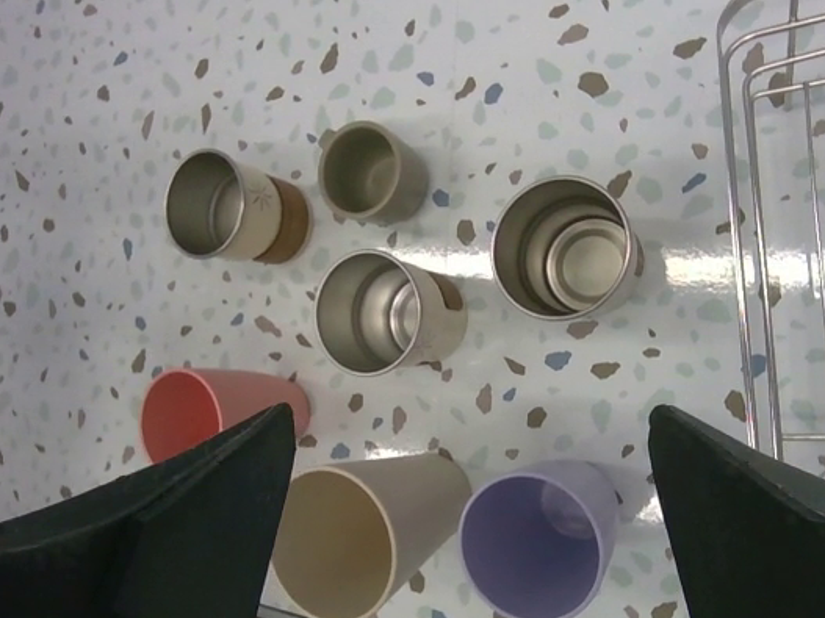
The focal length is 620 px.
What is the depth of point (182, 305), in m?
0.55
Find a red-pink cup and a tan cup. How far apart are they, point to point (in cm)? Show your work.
Red-pink cup: pixel (190, 404), depth ≈ 44.5 cm
Tan cup: pixel (266, 205), depth ≈ 44.1 cm
Difference in the image plane ≈ 15.4 cm
Depth difference = 44.5 - 44.1 = 0.4 cm
Straight-line distance = √(difference in the image plane² + depth difference²) = √(15.4² + 0.4²) = 15.4 cm
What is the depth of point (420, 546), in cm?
35.1
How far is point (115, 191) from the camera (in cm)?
58.9
